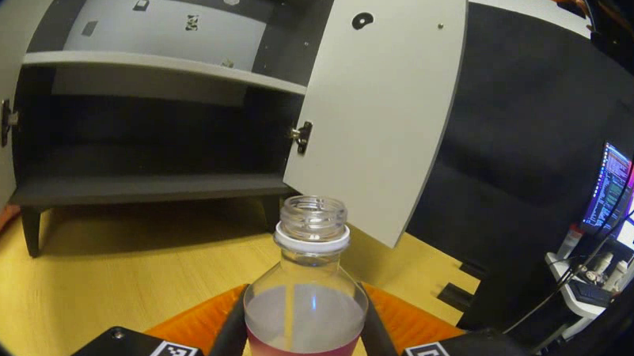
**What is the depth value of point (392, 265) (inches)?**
Approximately 17.9 in.

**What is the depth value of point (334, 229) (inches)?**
Approximately 3.9 in.

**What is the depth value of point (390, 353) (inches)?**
Approximately 2.8 in.

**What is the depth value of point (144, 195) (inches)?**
Approximately 10.3 in.

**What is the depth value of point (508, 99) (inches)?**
Approximately 30.0 in.

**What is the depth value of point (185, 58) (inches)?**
Approximately 18.6 in.

